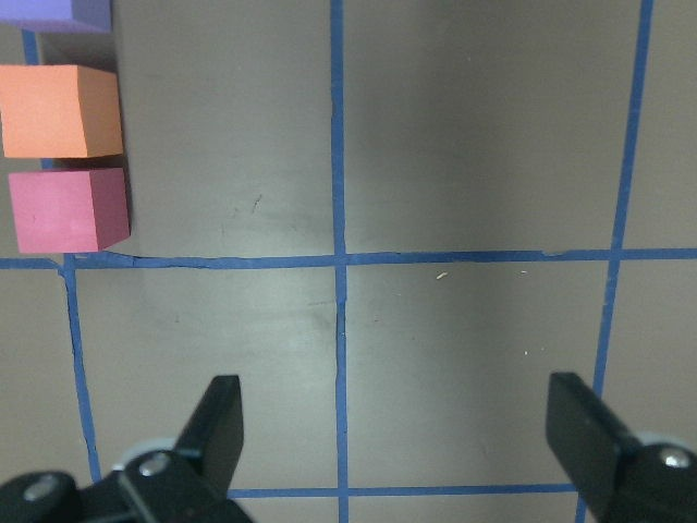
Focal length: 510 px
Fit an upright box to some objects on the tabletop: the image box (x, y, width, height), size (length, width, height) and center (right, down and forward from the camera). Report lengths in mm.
- pink cube: [9, 169, 121, 85], [65, 61, 60], [-214, -43, 403] mm

